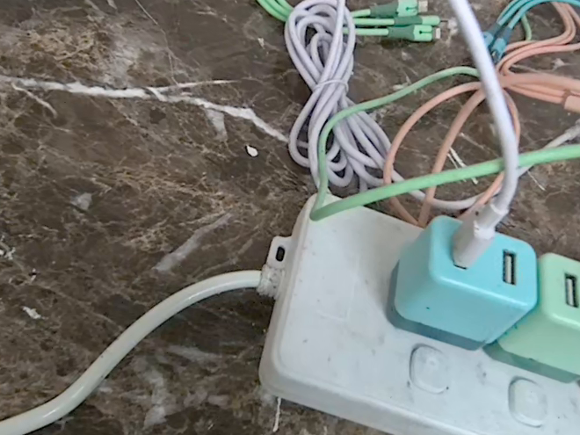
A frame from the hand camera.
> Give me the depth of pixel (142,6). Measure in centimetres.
32.3
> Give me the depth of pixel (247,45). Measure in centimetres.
32.8
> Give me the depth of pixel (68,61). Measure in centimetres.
29.3
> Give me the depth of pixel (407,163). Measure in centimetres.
31.6
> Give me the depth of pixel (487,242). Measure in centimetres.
18.7
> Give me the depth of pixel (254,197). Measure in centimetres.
28.4
